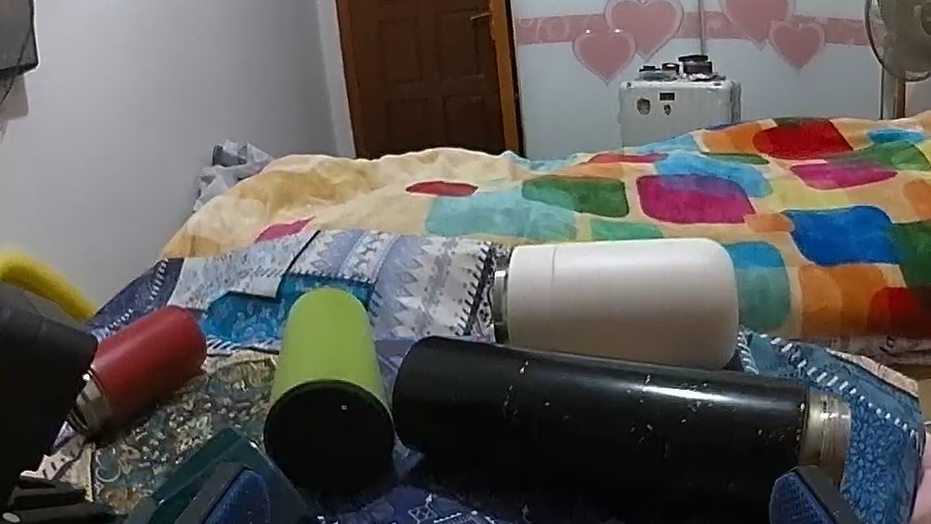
Which edge should a side-to-side scan start from, right or left, if the black flask at pixel 602,415 is meant to come ahead of the red flask at pixel 144,358?
[A] left
[B] right
=> B
Towing the fan and the green cup away from the lens together, is the fan the trailing one?
[A] yes
[B] no
=> B
If the camera's far clipping plane were pulled steadily inward, which of the fan or the green cup would get clipped first?
[A] the fan
[B] the green cup
=> A
Which edge of the photo, left or right, is the fan nearer to?
[A] right
[B] left
=> A
Sweeping your eyes across from the right edge, would the fan be seen after or before the midpoint?
[A] before
[B] after
=> A
If the robot grabbed the green cup when it meant to grab the red flask at pixel 144,358, did it err to the right or left?
[A] right
[B] left
=> A
